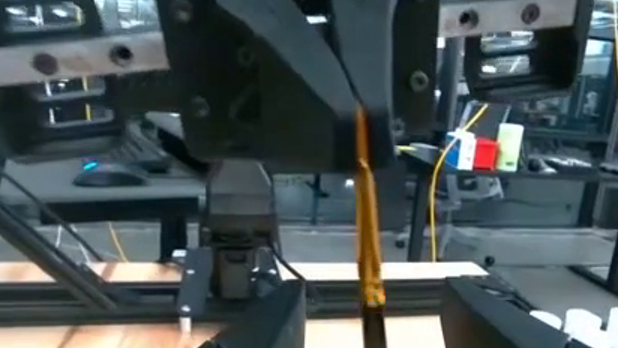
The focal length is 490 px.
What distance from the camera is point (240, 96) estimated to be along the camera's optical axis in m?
0.134

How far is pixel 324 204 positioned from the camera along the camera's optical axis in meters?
3.802

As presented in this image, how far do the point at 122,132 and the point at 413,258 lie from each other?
2.573 metres

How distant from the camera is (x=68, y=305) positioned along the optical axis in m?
0.535

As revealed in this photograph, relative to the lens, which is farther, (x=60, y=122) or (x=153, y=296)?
(x=153, y=296)

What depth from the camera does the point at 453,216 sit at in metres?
3.843

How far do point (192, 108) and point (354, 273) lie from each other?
592 mm

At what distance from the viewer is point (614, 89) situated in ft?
12.375

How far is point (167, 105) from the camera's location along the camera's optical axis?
0.152 m

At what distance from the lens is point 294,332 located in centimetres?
8.4

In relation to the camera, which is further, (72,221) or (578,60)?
(72,221)

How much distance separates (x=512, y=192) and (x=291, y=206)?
1.848 m

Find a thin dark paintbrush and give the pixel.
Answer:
[369, 272]

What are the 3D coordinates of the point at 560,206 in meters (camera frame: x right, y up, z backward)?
(2.167, -0.275, -4.049)

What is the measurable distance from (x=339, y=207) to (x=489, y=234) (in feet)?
4.064

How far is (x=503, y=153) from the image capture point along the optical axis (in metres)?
2.249

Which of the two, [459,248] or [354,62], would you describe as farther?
[459,248]

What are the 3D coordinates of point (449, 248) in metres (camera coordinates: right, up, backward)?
(1.014, -0.535, -3.422)
